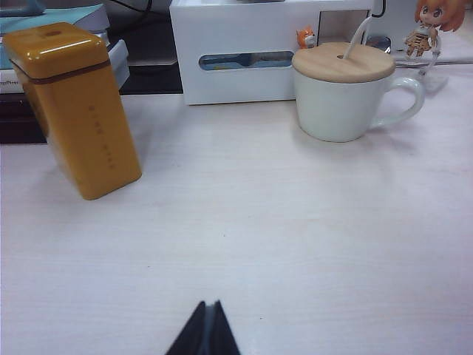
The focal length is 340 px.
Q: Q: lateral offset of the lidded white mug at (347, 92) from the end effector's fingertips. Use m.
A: 0.105 m to the right
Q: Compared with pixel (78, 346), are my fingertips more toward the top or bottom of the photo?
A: top
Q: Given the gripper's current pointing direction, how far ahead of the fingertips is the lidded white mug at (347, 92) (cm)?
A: ~25.5 cm
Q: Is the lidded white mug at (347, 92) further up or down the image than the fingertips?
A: up
